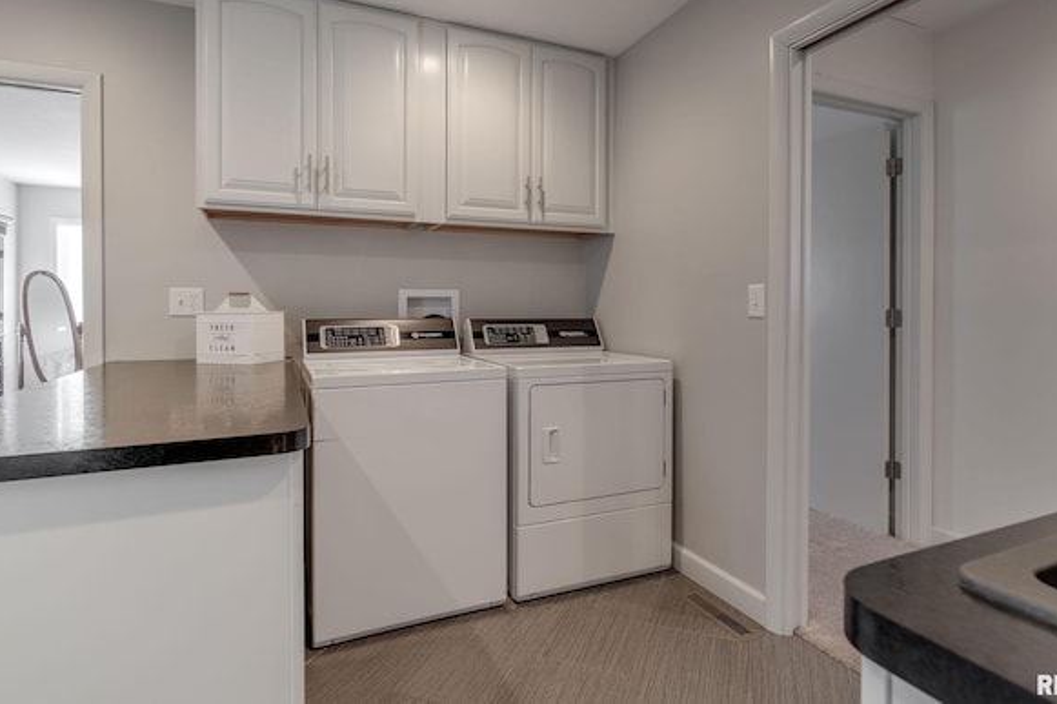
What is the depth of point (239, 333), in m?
2.211
